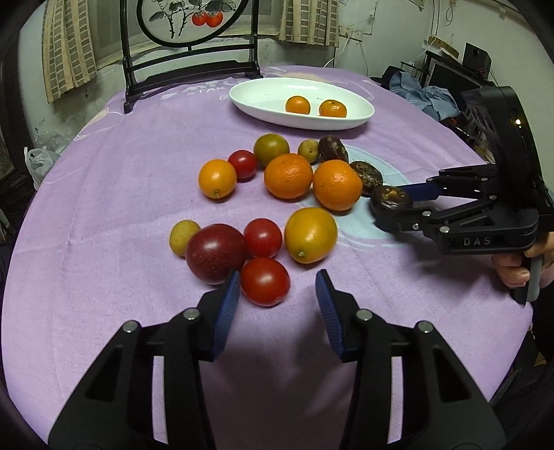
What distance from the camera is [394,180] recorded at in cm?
22.7

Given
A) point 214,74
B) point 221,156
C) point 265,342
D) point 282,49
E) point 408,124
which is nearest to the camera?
point 265,342

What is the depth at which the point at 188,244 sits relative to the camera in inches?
4.75

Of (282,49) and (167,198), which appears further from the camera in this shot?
(282,49)

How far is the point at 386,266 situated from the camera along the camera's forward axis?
0.491 ft

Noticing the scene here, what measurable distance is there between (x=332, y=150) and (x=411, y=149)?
187 mm

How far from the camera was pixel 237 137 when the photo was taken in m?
0.263

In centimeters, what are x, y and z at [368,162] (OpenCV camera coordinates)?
(11.7, -7.4, 24.7)

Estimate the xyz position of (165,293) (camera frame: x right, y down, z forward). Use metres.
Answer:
(-0.077, 0.051, 0.127)

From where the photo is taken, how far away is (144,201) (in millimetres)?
180

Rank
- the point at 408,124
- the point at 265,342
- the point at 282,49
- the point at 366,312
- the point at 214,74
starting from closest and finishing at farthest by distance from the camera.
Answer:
1. the point at 366,312
2. the point at 265,342
3. the point at 408,124
4. the point at 214,74
5. the point at 282,49

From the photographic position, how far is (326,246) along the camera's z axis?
5.37 inches

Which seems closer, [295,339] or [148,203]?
[295,339]

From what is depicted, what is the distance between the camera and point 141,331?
63mm

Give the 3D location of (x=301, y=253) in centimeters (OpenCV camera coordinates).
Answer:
(1.5, 2.1, 13.3)

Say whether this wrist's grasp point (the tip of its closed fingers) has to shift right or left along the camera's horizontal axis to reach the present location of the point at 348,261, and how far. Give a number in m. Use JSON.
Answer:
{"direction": "right", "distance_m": 0.055}

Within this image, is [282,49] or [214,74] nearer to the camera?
[214,74]

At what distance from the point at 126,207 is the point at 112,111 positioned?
40.5 centimetres

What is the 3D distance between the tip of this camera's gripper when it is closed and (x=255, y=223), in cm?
3.8

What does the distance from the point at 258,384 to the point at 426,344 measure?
0.092 meters

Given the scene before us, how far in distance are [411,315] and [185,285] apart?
16.5 centimetres

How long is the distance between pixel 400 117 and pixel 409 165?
21.2cm

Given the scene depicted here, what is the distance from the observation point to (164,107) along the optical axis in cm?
34.1

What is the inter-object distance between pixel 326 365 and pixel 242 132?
0.921 feet

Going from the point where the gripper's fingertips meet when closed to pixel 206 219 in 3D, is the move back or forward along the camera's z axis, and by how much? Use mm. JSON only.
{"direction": "forward", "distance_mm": 41}

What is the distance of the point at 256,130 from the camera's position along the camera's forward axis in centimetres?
27.8

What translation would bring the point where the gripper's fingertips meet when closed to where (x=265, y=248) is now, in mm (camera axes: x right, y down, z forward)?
(-7, -17, 5)
